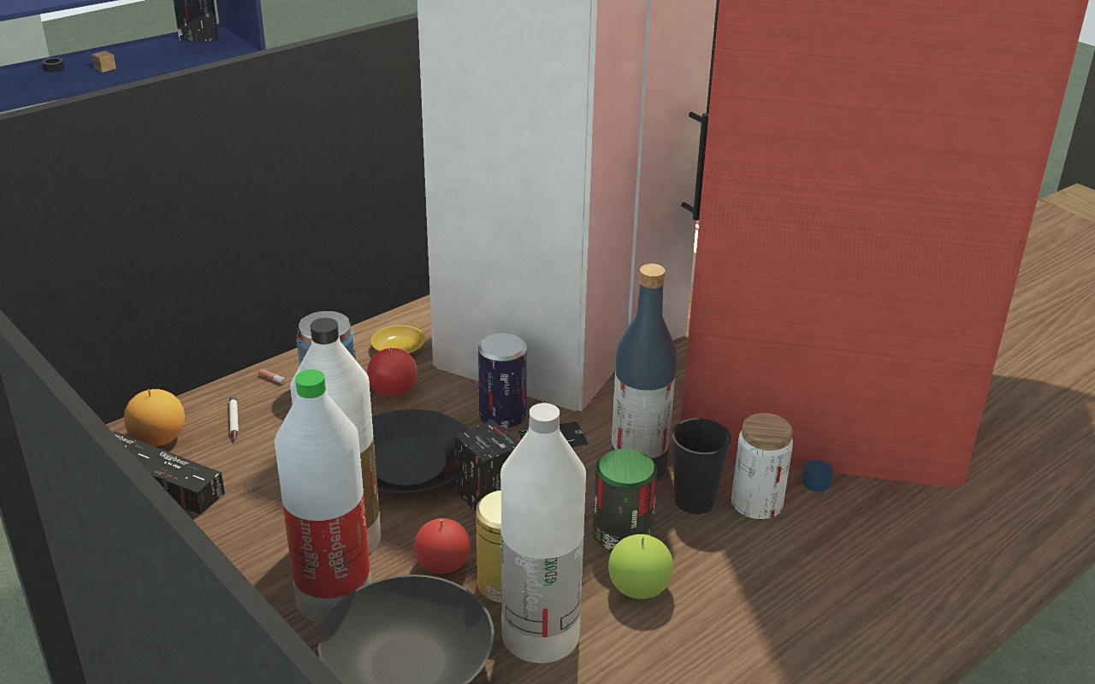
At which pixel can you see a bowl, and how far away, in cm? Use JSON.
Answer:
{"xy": [399, 339], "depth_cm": 189.4}

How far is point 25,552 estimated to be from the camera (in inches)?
79.06

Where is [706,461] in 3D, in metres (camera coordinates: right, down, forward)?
(0.194, 0.146, 1.511)

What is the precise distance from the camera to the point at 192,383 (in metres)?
2.083

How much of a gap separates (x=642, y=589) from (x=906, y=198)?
54.1 cm

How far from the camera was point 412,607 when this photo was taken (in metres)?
1.403

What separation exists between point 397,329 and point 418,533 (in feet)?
1.676

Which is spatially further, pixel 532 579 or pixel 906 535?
pixel 906 535

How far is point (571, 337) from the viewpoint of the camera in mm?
1689

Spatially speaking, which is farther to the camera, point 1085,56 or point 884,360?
point 1085,56

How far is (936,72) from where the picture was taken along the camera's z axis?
52.50 inches

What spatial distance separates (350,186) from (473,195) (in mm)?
542

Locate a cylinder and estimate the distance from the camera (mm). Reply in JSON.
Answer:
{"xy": [817, 475], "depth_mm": 1601}

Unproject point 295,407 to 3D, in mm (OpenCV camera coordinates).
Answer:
(-261, 68, 1279)

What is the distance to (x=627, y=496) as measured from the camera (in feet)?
4.769

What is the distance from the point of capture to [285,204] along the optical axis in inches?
80.79

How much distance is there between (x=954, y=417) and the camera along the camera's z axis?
156.5cm

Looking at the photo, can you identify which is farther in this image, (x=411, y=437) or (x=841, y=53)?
(x=411, y=437)

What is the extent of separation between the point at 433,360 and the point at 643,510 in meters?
0.492
